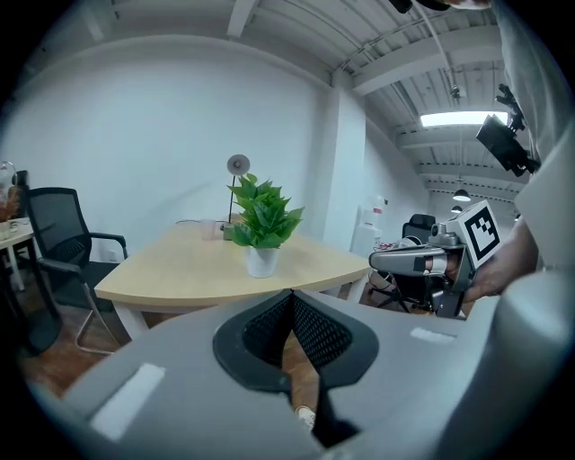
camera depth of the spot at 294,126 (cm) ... 118.4
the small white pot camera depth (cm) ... 34.8
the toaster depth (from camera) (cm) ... Not in this picture
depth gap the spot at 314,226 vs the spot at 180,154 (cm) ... 63.0
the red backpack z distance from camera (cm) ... No red backpack visible
